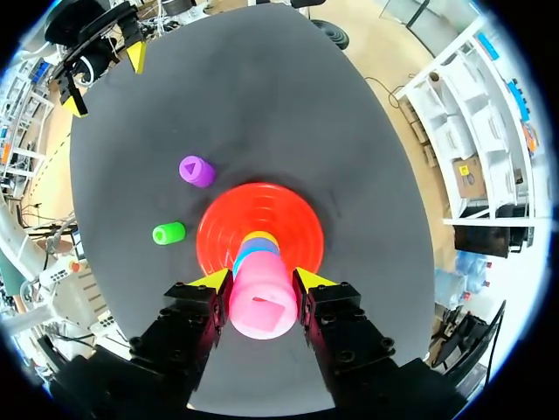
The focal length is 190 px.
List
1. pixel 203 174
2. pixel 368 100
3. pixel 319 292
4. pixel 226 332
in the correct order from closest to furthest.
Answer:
pixel 319 292 → pixel 203 174 → pixel 226 332 → pixel 368 100

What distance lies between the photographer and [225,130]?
0.827 feet

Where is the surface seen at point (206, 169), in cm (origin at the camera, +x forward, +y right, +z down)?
(21.6, -7.7, -4.3)

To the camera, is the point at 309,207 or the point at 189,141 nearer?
the point at 309,207

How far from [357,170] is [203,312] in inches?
10.49

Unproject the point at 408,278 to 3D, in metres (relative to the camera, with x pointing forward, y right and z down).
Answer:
(0.246, 0.254, 0.136)

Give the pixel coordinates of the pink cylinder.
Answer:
(259,307)

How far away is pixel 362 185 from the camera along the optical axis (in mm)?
252

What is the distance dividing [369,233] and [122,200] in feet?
1.34

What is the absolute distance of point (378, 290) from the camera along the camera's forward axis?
9.65 inches

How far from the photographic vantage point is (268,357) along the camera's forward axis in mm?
235

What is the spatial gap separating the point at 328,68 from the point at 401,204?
0.27 metres

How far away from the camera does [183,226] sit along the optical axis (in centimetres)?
24.6

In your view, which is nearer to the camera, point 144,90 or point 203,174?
point 203,174

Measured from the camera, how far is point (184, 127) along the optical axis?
0.25 meters

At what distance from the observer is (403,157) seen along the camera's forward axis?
255mm

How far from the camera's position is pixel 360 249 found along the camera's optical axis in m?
0.25

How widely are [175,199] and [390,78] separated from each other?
5.748 ft
